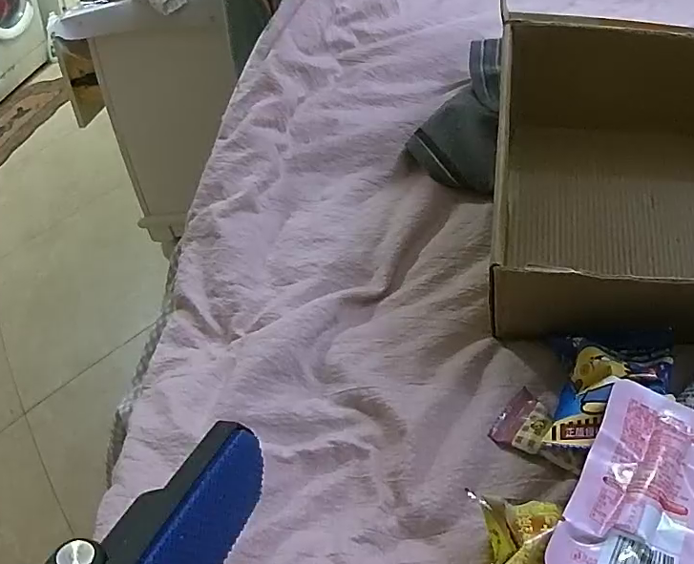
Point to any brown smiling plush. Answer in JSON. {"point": null}
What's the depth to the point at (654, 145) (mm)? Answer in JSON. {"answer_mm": 393}
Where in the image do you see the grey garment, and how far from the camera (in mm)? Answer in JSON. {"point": [453, 135], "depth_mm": 458}
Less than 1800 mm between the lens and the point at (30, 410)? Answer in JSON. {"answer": true}
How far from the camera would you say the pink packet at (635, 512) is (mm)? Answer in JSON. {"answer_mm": 193}
